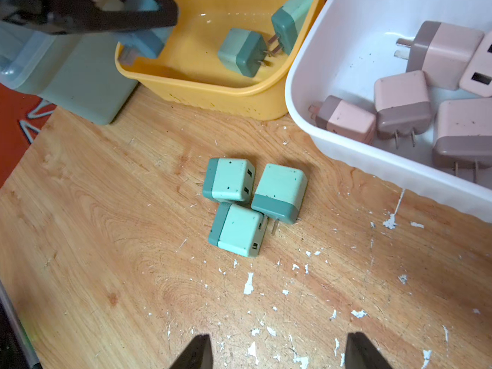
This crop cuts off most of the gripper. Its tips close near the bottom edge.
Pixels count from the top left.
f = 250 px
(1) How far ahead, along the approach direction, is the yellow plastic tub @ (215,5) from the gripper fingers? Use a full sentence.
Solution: Along where the gripper points, the separation between its tips and the yellow plastic tub is 36.2 cm.
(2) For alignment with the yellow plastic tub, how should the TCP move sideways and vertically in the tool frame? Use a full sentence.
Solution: For the TCP to aim directly at the yellow plastic tub, the required in-plane correction is 9.0 cm to the left and 16.6 cm up.
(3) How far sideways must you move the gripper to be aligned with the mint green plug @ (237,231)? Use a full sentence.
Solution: I need to move sideways to line up with the mint green plug @ (237,231), and the move is 3.9 cm to the left.
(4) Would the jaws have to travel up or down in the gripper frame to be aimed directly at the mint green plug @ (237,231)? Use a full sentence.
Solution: To aim directly at the mint green plug @ (237,231), the end effector must shift, in its own frame, down.
